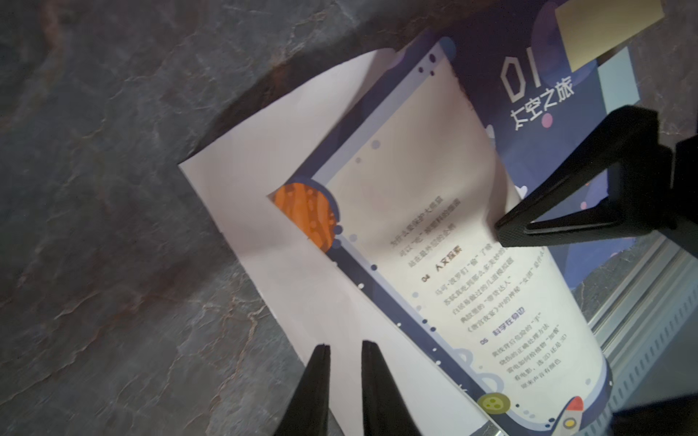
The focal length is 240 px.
How much reach is still needed along the approach axis to get level with the printed page located at column 352, row 202?
(A) 0.08 m (B) 0.22 m (C) 0.37 m (D) 0.14 m
A
Up or down relative to the camera picture to get the arm pointing at the printed page located at column 352, row 202?
(A) up (B) down
A
